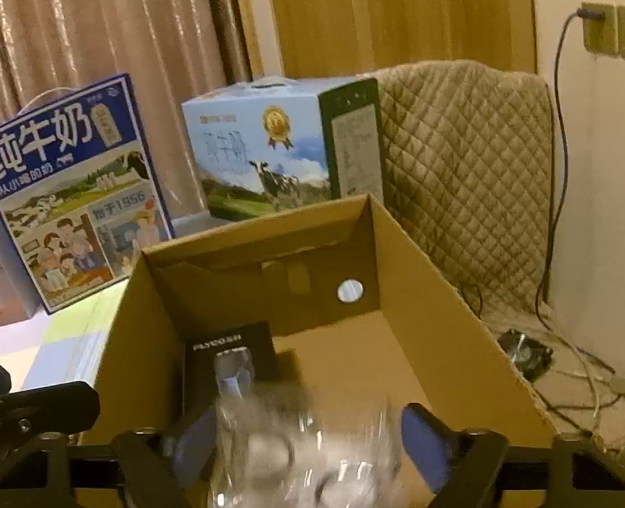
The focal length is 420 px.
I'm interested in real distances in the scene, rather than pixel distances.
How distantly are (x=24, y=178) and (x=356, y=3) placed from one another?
0.556 m

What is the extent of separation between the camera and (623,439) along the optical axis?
537 mm

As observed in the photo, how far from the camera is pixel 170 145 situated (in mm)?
1412

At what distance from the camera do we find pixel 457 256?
2.550ft

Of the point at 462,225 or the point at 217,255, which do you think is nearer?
the point at 217,255

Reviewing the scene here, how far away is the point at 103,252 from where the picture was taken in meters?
0.548

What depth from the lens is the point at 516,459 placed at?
0.077 m

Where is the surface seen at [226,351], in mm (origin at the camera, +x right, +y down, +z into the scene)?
(-72, 81, 346)

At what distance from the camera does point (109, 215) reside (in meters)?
0.533

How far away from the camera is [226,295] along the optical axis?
0.388m

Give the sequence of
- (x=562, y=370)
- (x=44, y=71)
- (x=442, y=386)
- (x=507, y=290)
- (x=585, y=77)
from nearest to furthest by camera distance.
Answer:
(x=442, y=386) → (x=585, y=77) → (x=562, y=370) → (x=507, y=290) → (x=44, y=71)

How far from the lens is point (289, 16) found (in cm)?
61.3

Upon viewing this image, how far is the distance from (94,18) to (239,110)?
1125mm

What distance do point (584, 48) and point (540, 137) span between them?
20.4 centimetres

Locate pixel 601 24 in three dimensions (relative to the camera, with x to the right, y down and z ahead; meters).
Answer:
(0.465, -0.393, 0.509)

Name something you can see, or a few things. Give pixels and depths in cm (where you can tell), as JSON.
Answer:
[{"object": "cardboard box", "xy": [453, 324], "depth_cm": 24.3}, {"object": "blurred clear pack", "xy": [304, 461]}]

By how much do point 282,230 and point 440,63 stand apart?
494 mm

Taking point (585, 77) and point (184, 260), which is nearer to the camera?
point (184, 260)
